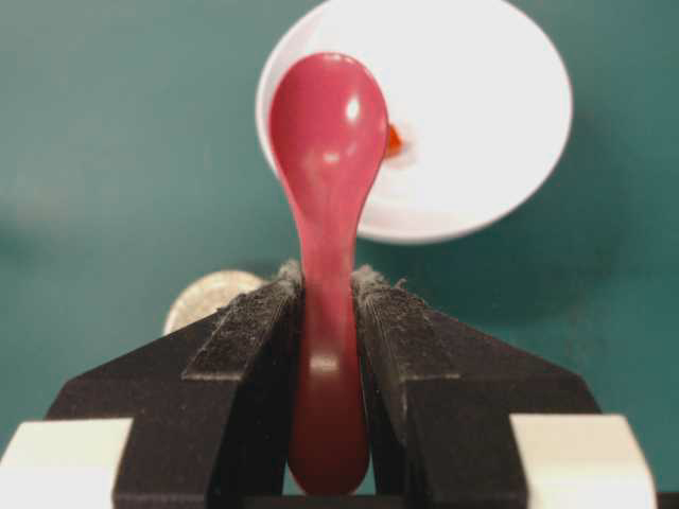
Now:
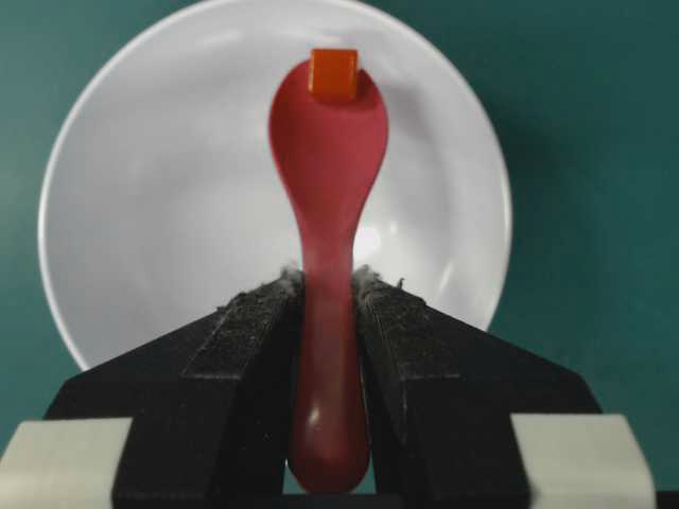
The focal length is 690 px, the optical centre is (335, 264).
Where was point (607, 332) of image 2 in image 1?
[634, 245]
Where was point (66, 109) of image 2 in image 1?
[254, 80]
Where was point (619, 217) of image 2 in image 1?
[641, 172]
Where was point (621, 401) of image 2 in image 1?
[646, 293]
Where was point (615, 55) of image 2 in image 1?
[637, 75]
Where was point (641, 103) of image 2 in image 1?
[655, 104]
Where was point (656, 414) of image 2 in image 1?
[673, 303]
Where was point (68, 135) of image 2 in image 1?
[284, 50]
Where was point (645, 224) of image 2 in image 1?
[661, 177]
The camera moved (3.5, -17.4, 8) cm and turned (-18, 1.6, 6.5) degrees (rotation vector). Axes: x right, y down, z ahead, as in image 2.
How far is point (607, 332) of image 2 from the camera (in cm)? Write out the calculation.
In image 1: (634, 245)
Lens distortion: small
Without the rotation = (634, 245) rotated by (18, -1.6, -6.5) degrees = (614, -15)
Shift in y = -15 − 332 = -347 px
Pixels from centre = -15 − 264 = -279 px
Depth = (focal length × move down − pixels from centre × move ahead) ÷ shift = (690 × (-17.4) − (-279) × 8) ÷ (-347) = (-12006 − (-2232)) ÷ (-347) = -9774 ÷ (-347) = 28.2 cm
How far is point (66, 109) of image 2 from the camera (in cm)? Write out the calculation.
In image 1: (254, 80)
Lens distortion: small
Without the rotation = (254, 80) rotated by (18, -1.6, -6.5) degrees = (184, -170)
Shift in y = -170 − 109 = -279 px
Pixels from centre = -170 − 264 = -434 px
Depth = (focal length × move down − pixels from centre × move ahead) ÷ shift = (690 × (-17.4) − (-434) × 8) ÷ (-279) = (-12006 − (-3472)) ÷ (-279) = -8534 ÷ (-279) = 30.6 cm
